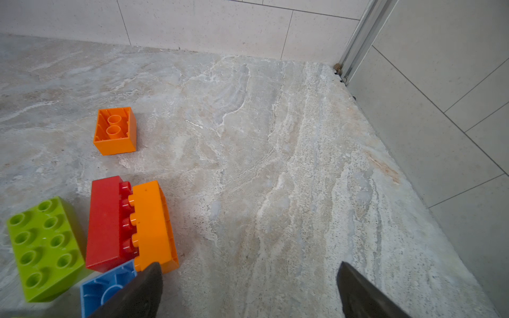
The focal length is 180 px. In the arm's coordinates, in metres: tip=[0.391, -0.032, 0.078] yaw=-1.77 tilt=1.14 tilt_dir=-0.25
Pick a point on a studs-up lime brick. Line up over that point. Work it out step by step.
Studs-up lime brick: pixel (45, 248)
Going straight down, the gripper lands at: (237, 287)
Gap right in the picture ≈ -0.137 m
Gap up in the picture ≈ 0.014 m
Picture right, in the arm's axes = (cos(yaw), sin(yaw)) = (cos(-1.77), sin(-1.77)) = (-0.198, -0.980)
Picture up, in the arm's axes = (-sin(yaw), cos(yaw)) = (0.980, -0.198)
Move = gap right × picture right + gap up × picture up = -0.137 × (-0.198, -0.980) + 0.014 × (0.980, -0.198) = (0.041, 0.131) m
Goal = tip + move = (0.391, -0.032) + (0.041, 0.131) = (0.432, 0.099) m
Distance to move = √(0.041² + 0.131²) = 0.137 m
Already lined up (within 0.02 m)? 0.137 ≥ 0.02, so no
